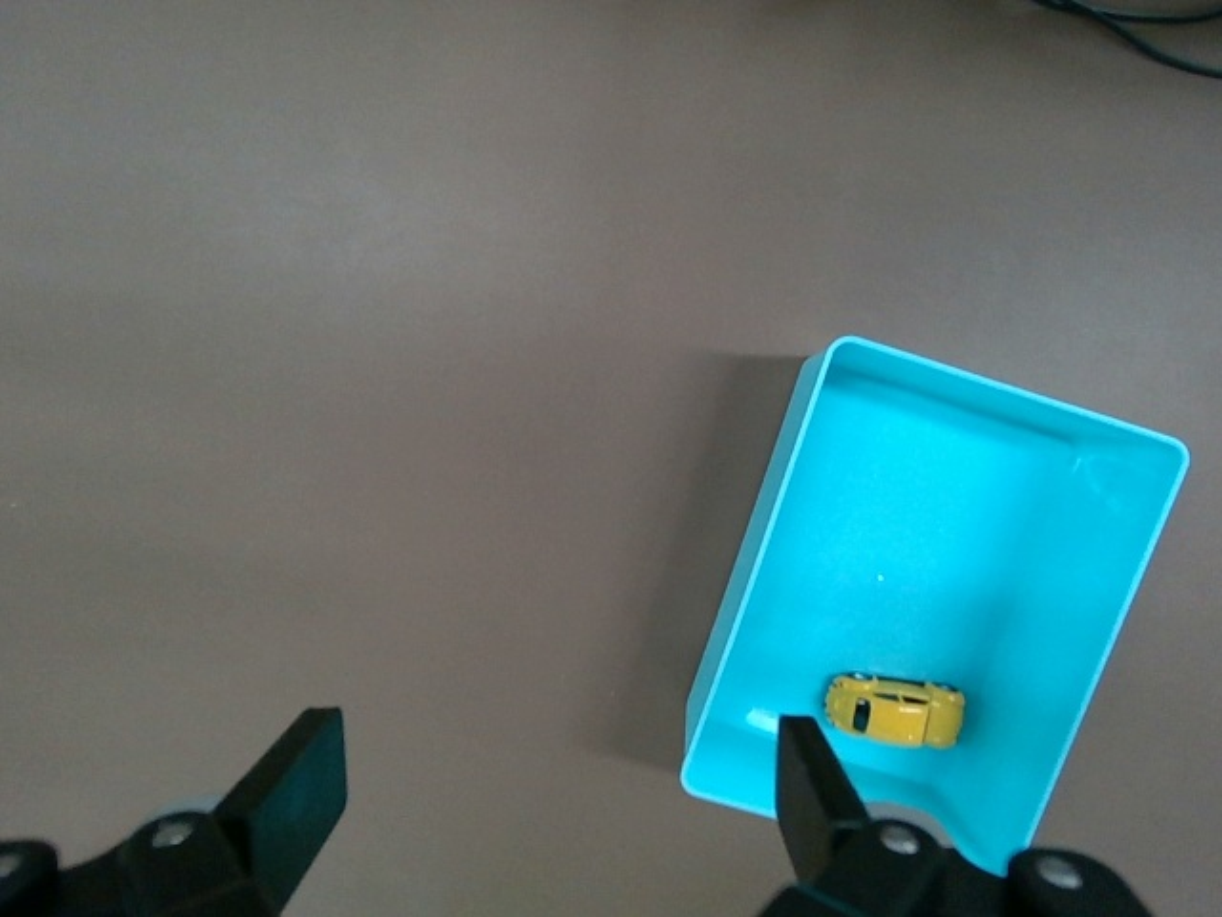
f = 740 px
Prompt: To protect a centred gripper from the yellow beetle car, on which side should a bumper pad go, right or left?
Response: Right.

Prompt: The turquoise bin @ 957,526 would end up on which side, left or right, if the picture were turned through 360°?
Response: Right.

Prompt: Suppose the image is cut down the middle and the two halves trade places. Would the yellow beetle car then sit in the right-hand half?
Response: No.

